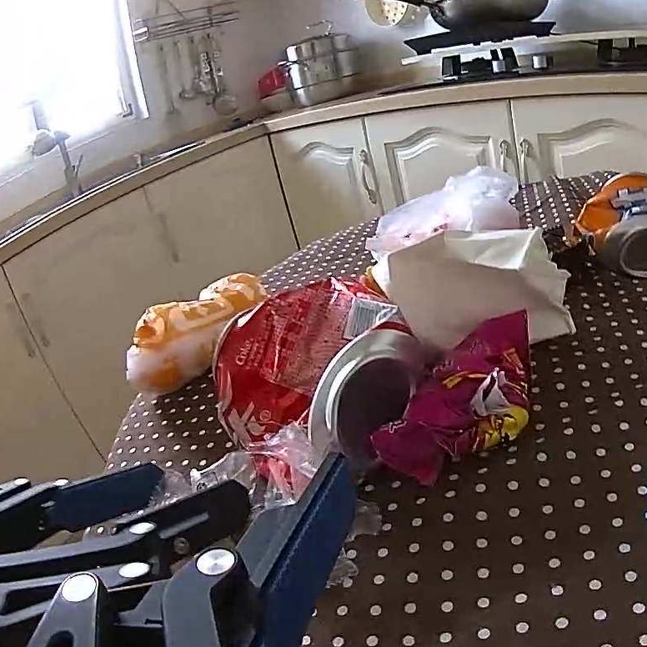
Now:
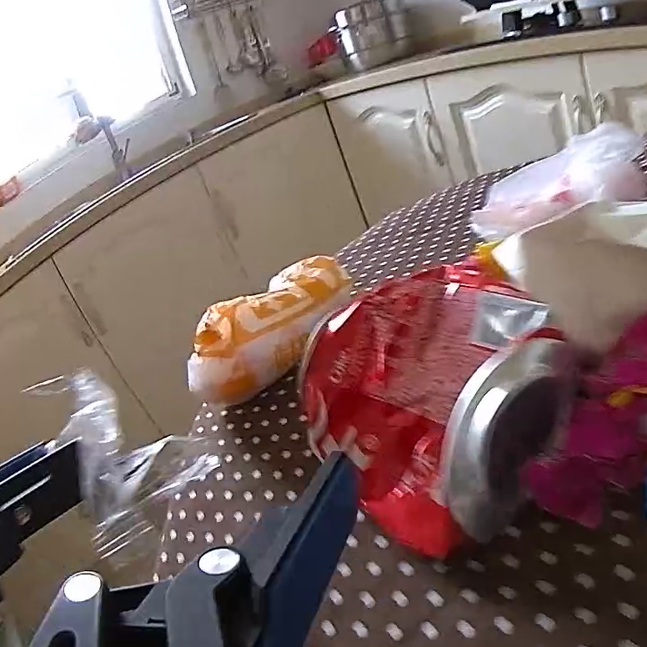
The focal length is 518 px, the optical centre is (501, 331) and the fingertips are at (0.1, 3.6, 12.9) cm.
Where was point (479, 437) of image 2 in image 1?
[331, 405]
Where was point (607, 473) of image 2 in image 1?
[441, 441]
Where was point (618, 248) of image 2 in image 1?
[469, 267]
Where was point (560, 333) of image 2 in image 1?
[407, 328]
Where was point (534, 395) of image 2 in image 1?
[378, 374]
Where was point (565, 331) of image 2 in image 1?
[415, 329]
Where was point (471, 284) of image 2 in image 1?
[348, 292]
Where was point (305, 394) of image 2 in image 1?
[218, 379]
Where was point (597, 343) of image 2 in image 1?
[446, 342]
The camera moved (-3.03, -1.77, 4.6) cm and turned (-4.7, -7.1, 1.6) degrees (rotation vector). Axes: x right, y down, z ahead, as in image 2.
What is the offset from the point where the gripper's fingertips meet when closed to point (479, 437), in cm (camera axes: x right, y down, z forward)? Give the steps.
Same point in image 1: (331, 405)
Lens distortion: small
Corrected for the turn = (331, 405) rotated by (4.7, 7.1, -1.6) degrees = (402, 364)
Parallax in x = 402 - 479 = -77 px
Pixels from centre = 402 - 501 = -99 px
Depth = (focal length * move right - pixels from centre * move ahead) / parallax = (518 * (-3.03) - (-99) * 4.6) / (-77) = (-1569.54 - (-455.4)) / (-77) = -1114.14 / (-77) = 14.5 cm
Right of the camera = (x - centre x) * depth / focal length = (479 - 501) * 14.5 / 518 = -0.6 cm
Down from the camera = (y - centre y) * depth / focal length = (437 - 331) * 14.5 / 518 = 3.0 cm
Offset = (right, down, depth) - fingertips = (-0.6, 3.0, 14.5) - (0.1, 3.6, 12.9) = (-0.7, -0.6, 1.6) cm
Would the fingertips close on that exact spot? no
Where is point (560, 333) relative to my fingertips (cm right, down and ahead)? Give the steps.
Same point in image 1: (407, 328)
Lens distortion: small
Corrected for the turn = (407, 328) rotated by (4.7, 7.1, -1.6) degrees = (471, 287)
Parallax in x = 471 - 560 = -89 px
Pixels from centre = 471 - 501 = -30 px
Depth = (focal length * move right - pixels from centre * move ahead) / parallax = (518 * (-3.03) - (-30) * 4.6) / (-89) = (-1569.54 - (-138)) / (-89) = -1431.54 / (-89) = 16.1 cm
Right of the camera = (x - centre x) * depth / focal length = (560 - 501) * 16.1 / 518 = 1.8 cm
Down from the camera = (y - centre y) * depth / focal length = (333 - 331) * 16.1 / 518 = 0.1 cm
Offset = (right, down, depth) - fingertips = (1.8, 0.1, 16.1) - (0.1, 3.6, 12.9) = (1.7, -3.5, 3.2) cm
Would the fingertips close on that exact spot? no
